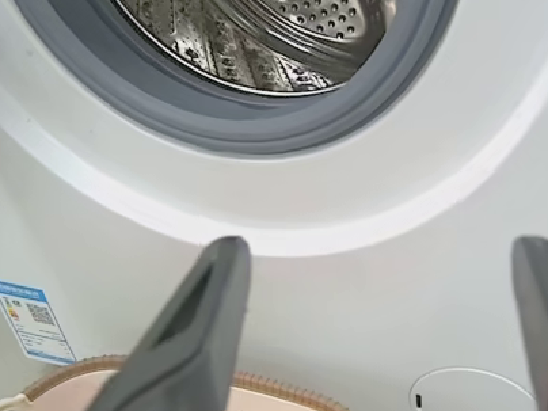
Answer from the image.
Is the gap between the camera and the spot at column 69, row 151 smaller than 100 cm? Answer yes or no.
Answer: yes
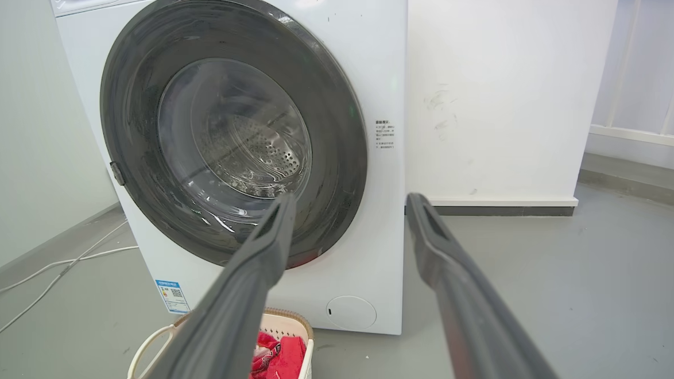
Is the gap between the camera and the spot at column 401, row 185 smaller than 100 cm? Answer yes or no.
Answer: yes
